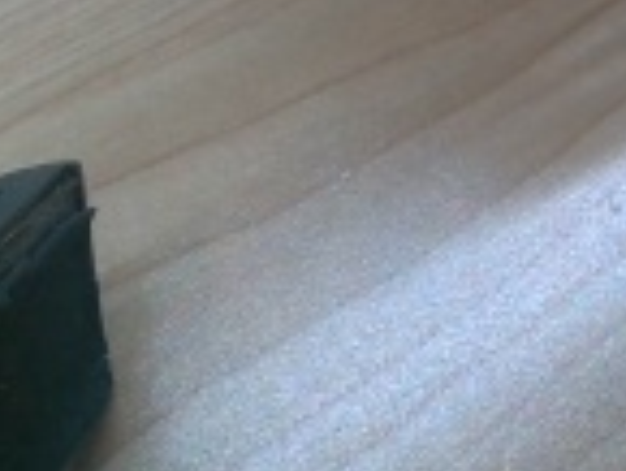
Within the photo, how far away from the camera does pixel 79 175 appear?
93 mm

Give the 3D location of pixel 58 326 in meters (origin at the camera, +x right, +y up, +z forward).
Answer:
(-0.023, -0.008, 0.087)

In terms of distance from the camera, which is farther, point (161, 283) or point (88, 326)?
point (161, 283)

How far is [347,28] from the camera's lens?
0.127 m

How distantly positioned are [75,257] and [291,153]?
3.8 cm

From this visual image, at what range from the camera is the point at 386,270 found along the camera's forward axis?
112 millimetres

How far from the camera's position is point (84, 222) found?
0.091m

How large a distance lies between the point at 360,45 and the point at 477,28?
0.053 ft

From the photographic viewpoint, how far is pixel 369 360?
0.108m

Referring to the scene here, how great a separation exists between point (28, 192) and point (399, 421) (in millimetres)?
46

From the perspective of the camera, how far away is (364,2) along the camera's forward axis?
129 millimetres

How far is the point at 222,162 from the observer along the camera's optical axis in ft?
0.393

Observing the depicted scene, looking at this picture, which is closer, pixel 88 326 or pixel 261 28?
pixel 88 326

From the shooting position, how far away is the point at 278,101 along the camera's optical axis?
0.123m

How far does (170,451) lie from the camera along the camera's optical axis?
105 mm

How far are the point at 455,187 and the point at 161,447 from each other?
0.046 metres

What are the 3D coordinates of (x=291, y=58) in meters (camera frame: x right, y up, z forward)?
(-0.003, 0.024, 0.126)

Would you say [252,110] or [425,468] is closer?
[425,468]

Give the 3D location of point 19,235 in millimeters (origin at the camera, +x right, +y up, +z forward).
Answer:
(-25, 0, 83)
